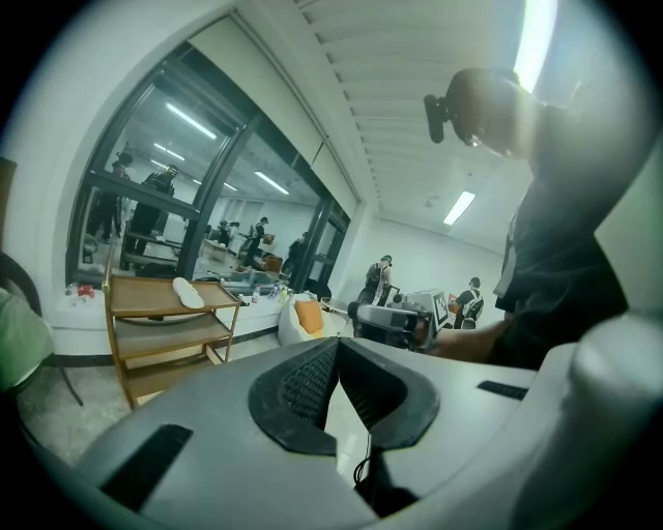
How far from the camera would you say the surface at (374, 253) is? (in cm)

374.3

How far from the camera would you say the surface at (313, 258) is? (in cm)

254.1

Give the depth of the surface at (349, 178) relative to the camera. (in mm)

2519

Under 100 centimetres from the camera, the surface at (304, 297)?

no

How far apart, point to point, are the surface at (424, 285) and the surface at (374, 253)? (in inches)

54.7

